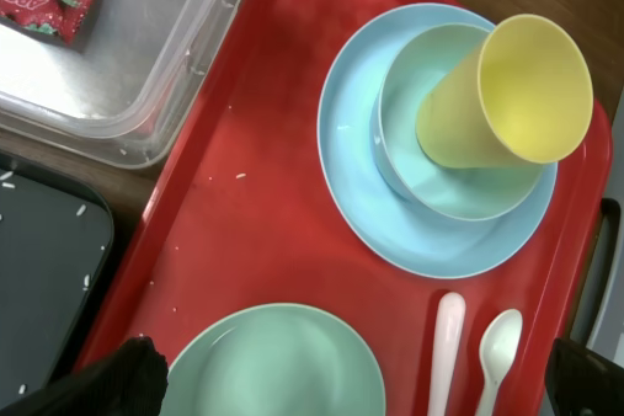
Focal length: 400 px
* **the white spoon at (505,329) camera range:** 294 mm.
* **the light-blue plate at (438,246) lateral displacement from the gripper axis:** 59 mm to the right.
* **lateral and vertical fingertip move to the cup at (474,134):** 62 mm to the right; 20 mm up.
* **gripper lateral delta to the white spoon at (505,329):** 111 mm to the right.
